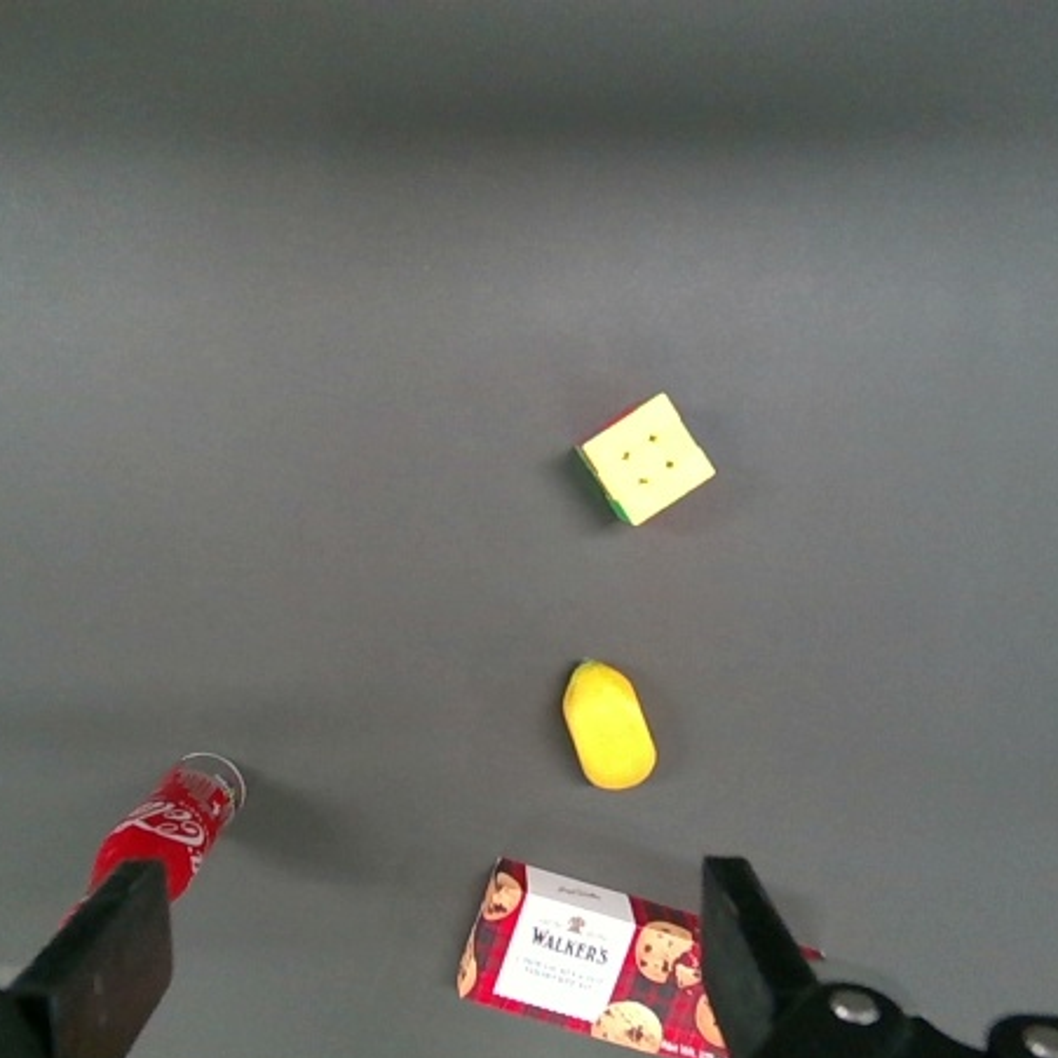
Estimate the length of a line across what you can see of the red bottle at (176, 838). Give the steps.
Real size ≈ 4.6 cm
Edge pixels: (135, 811), (203, 856)
Size in the image = √((203 - 135)² + (856 - 811)²) = 82 px
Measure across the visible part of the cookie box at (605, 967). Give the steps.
Real size ≈ 9.1 cm
Edge pixels: (586, 1033), (627, 896)
Size in the image = √((627 - 586)² + (1033 - 896)²) = 143 px
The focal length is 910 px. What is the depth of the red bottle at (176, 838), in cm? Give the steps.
Depth = focal length · real size / size in the image = 910 · 4.6 / 82 = 51.0 cm
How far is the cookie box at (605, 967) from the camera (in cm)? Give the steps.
Depth = focal length · real size / size in the image = 910 · 9.1 / 143 = 57.9 cm
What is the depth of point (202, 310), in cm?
56.3
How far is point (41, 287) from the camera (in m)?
0.560
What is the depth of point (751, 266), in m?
0.562
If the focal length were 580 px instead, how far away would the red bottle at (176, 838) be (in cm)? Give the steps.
Depth = focal length · real size / size in the image = 580 · 4.6 / 82 = 32.5 cm
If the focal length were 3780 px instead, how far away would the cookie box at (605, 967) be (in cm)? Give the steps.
Depth = focal length · real size / size in the image = 3780 · 9.1 / 143 = 240.5 cm
